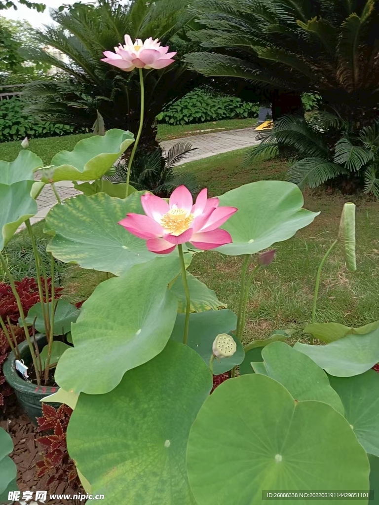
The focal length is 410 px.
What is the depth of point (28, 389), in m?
1.309
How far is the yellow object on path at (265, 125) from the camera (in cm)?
398.6
